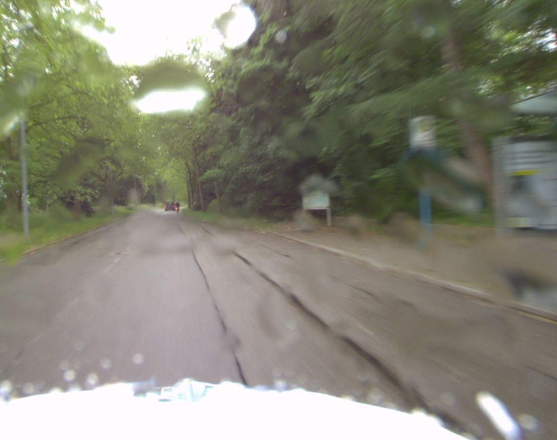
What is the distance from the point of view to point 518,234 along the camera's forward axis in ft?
35.9

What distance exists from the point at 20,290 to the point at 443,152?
11168 mm

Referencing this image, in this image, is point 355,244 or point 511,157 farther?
point 355,244

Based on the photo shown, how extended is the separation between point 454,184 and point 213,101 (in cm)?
2435

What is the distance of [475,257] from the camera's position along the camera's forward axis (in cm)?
1133

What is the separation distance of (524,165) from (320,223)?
1365 centimetres

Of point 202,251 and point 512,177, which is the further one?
point 202,251

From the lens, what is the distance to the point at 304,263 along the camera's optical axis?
12285 millimetres

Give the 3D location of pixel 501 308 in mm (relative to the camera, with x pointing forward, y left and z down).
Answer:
(7143, -2706, 1097)

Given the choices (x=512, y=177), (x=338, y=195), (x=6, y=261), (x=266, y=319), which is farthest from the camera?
(x=338, y=195)

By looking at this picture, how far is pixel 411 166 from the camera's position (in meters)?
15.9

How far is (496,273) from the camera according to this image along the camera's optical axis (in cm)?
947

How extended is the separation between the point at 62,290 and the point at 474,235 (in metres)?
9.88

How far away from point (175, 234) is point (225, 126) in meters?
8.18

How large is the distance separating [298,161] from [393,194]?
7.56m

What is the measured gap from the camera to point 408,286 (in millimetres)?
9059

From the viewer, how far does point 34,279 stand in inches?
373

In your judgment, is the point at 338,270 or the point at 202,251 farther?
the point at 202,251

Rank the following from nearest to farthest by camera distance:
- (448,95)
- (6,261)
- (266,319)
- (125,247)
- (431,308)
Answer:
(266,319), (431,308), (448,95), (6,261), (125,247)

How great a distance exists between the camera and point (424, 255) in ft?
39.9

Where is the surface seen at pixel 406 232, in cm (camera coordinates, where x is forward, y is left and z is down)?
(1686, -379, 35)

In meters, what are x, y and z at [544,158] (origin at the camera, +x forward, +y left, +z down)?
(11.06, -5.00, -1.22)

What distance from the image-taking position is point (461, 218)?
47.9ft
